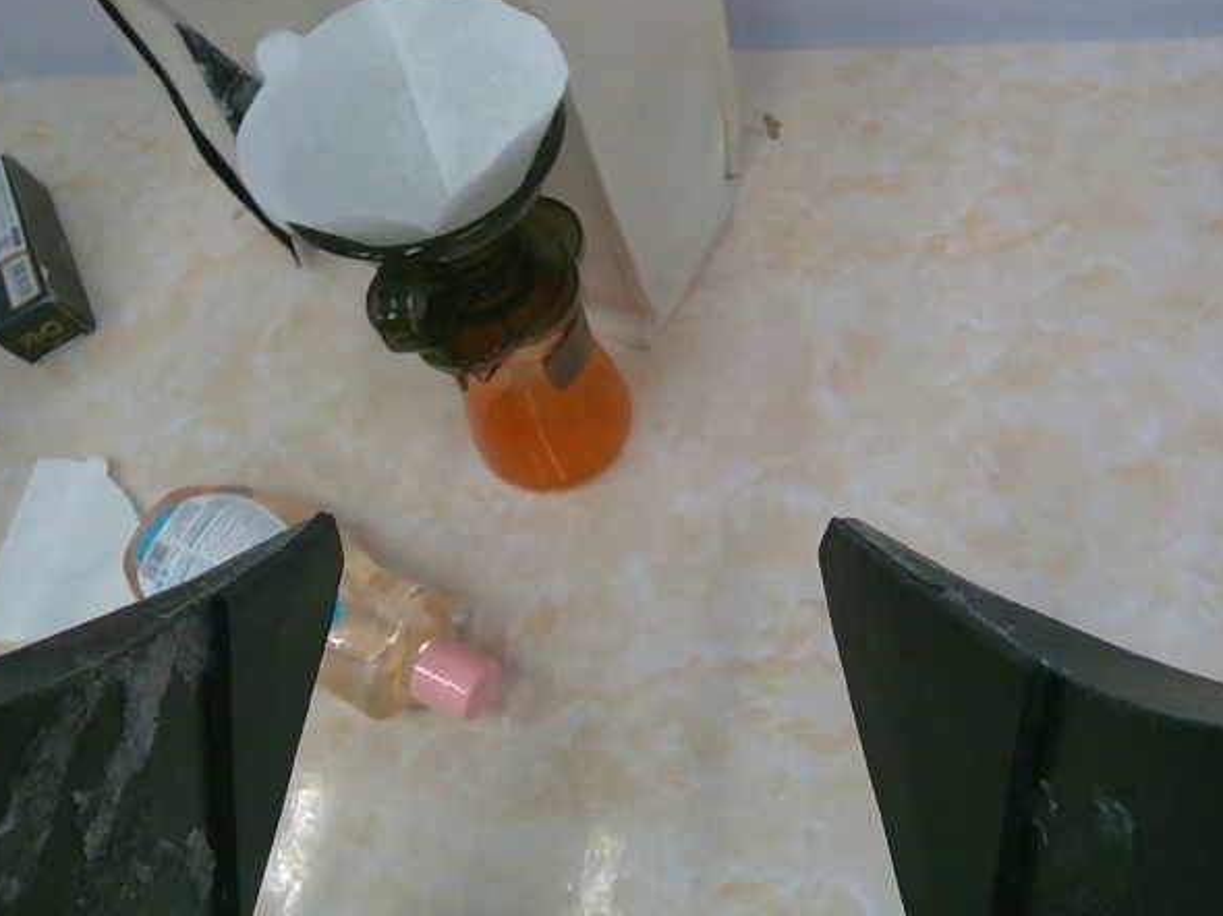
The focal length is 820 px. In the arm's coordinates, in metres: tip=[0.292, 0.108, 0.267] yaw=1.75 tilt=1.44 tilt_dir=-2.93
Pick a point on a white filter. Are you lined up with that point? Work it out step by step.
White filter: at (396, 119)
Where the gripper would land if lowered straight down: (691, 769)
Offset right in the picture: about -0.067 m
Offset up in the picture: about 0.159 m
Picture right, in the arm's axes = (cos(yaw), sin(yaw)) = (cos(1.75), sin(1.75)) = (-0.178, 0.984)
Picture up, in the arm's axes = (-sin(yaw), cos(yaw)) = (-0.984, -0.178)
Move = offset right * picture right + offset up * picture up = -0.067 * (-0.178, 0.984) + 0.159 * (-0.984, -0.178) = (-0.145, -0.094) m
Target = tip + move = (0.292, 0.108) + (-0.145, -0.094) = (0.147, 0.014) m
Distance to move = sqrt((-0.145)^2 + (-0.094)^2) = 0.173 m
Lined up (within 0.02 m)? 0.173 >= 0.02, so no
